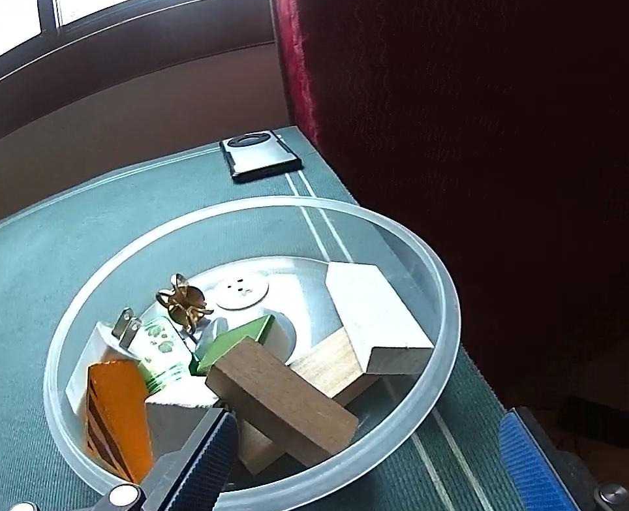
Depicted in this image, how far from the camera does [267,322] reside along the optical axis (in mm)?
186

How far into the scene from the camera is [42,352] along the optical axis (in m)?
0.239

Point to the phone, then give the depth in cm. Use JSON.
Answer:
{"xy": [258, 153], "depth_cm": 46.7}

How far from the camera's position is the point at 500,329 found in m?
0.727

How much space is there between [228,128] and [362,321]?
24.22 inches

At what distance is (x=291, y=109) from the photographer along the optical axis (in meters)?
0.614

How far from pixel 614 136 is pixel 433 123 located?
40.0 cm

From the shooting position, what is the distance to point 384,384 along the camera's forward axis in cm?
18.8

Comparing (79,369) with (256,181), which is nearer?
(79,369)

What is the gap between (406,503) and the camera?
0.137m

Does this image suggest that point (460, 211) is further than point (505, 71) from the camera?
Yes

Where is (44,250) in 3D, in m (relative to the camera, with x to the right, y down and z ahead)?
(-0.299, -0.015, 0.372)

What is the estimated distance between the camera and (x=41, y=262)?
351 mm

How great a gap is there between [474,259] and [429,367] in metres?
0.524

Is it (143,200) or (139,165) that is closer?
(143,200)

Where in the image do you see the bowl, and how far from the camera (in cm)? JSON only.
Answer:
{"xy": [433, 275], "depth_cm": 20.2}

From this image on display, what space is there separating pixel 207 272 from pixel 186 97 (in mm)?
508

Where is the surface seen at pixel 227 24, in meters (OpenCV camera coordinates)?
(-0.165, -0.410, 0.619)

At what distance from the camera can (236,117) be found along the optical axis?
0.701 meters
